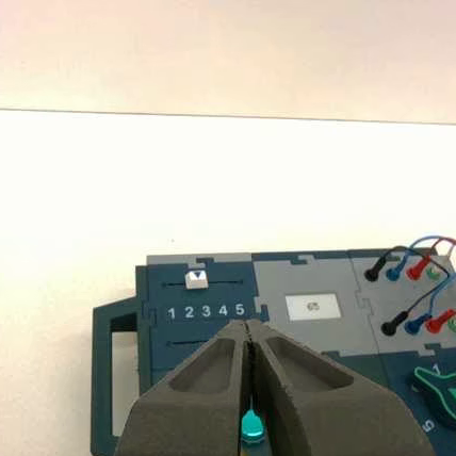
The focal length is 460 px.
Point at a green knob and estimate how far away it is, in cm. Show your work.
Location: (454, 391)
Opposite edges: (448, 417), (454, 373)
Apparent span = √((454 - 448)² + (417 - 373)²) = 44 px
Real span ≈ 3.7 cm
Distance from the camera = focal length × real span / apparent span = 460 × 3.7 / 44 = 38.7 cm
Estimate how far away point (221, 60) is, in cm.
59.0
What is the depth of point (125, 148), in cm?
60.8
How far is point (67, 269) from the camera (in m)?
0.503
